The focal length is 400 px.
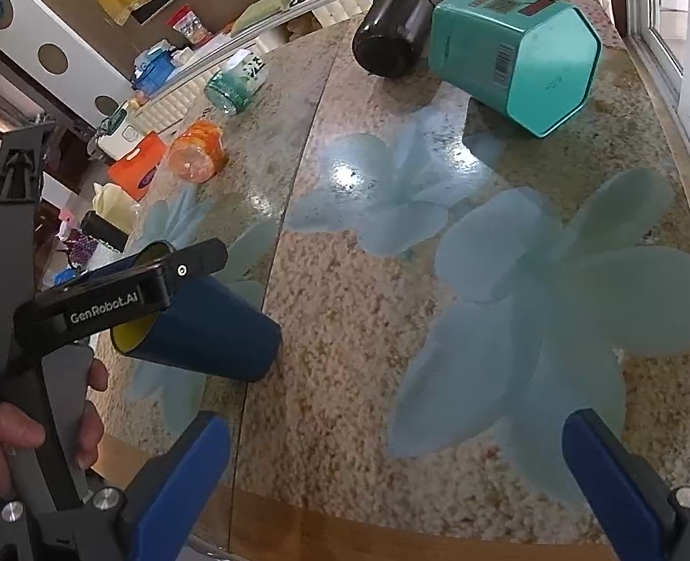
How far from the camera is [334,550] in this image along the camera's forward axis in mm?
214

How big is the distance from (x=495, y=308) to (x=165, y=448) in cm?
31.7

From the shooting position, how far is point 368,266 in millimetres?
288

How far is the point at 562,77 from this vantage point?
0.730 ft

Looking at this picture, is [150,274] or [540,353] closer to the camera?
[150,274]

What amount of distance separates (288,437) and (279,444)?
10 millimetres

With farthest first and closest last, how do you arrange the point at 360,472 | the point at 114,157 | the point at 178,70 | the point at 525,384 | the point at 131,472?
the point at 114,157 → the point at 178,70 → the point at 131,472 → the point at 360,472 → the point at 525,384

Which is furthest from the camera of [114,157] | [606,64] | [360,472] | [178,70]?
[114,157]

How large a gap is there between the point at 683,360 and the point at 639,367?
2.9 cm

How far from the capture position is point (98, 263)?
129.4 centimetres

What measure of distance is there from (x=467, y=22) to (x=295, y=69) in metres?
0.330

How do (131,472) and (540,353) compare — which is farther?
(131,472)

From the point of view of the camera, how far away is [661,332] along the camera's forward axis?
170mm

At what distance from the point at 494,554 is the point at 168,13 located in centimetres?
261.4

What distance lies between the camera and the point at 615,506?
6.5 cm

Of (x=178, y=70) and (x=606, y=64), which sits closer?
(x=606, y=64)

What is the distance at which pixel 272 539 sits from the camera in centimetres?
23.8

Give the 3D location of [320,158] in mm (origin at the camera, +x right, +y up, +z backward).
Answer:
(-25, 116, -370)

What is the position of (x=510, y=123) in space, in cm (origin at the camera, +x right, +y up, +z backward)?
(12.8, 12.8, -27.9)

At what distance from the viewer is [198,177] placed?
17.84 inches

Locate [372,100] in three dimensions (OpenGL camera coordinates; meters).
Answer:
(0.024, 0.181, -0.371)

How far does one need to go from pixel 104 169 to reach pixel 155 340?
3.789 meters

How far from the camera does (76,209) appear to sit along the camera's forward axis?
3.144m
